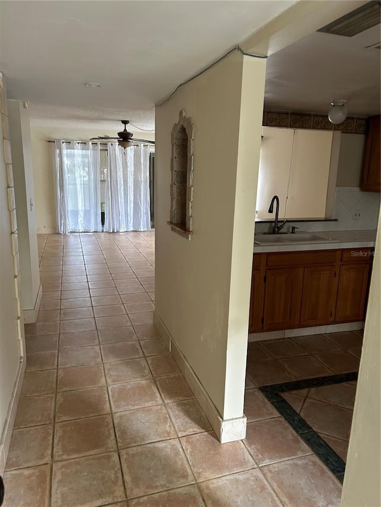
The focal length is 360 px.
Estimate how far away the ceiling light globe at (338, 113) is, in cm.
270.3
